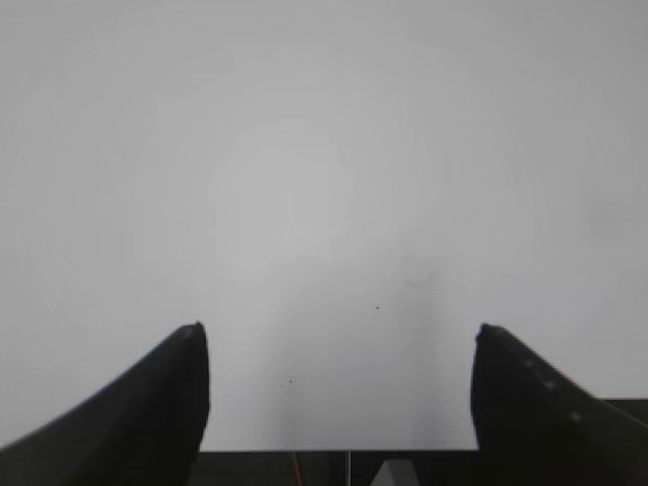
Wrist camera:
The spot at pixel (464,387) has a depth from the camera of 28.6 cm.
The depth at the spot at pixel (421,61) is 30.3 cm.
The distance of the spot at pixel (484,120) from the spot at pixel (309,349) is about 16.2 cm.
From the look of it, the spot at pixel (136,458) is 8.2 cm from the camera.
